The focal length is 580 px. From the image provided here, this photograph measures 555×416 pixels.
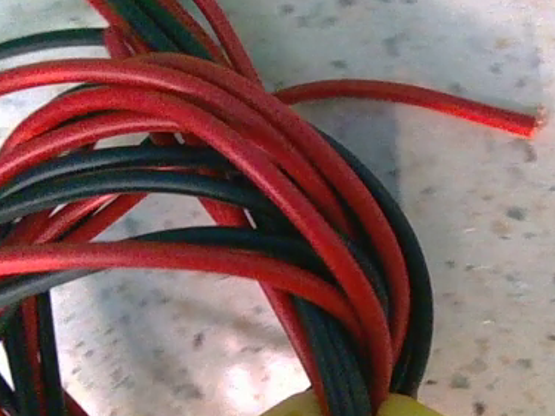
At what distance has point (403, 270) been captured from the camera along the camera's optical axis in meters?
0.088

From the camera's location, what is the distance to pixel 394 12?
99 millimetres

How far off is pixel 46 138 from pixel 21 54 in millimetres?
60

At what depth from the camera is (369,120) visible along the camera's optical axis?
10.3 centimetres

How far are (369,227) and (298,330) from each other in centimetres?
1.8

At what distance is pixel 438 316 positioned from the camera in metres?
0.100

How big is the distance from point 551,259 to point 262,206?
0.048 metres

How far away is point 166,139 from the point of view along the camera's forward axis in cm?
9.2

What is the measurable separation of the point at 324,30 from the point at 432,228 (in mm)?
41

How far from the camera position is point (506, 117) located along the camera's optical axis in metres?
0.090

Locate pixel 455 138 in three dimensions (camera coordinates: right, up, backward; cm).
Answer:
(3.0, 1.2, -9.6)

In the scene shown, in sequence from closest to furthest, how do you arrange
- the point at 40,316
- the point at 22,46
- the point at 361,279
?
the point at 361,279
the point at 40,316
the point at 22,46

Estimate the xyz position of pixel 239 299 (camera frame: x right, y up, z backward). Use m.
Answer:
(-0.008, -0.019, -0.120)

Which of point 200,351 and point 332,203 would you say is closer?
point 332,203

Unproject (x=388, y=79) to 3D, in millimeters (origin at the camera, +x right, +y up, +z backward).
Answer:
(20, 23, -101)

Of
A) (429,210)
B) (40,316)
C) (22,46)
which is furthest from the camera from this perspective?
(22,46)

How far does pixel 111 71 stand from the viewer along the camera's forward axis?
0.274 feet

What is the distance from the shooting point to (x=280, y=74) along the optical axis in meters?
0.111

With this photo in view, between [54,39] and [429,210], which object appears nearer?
[429,210]

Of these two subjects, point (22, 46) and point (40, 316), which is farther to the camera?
point (22, 46)

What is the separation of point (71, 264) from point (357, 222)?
0.128ft

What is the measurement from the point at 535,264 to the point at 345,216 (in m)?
0.034

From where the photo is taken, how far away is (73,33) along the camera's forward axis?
0.434ft
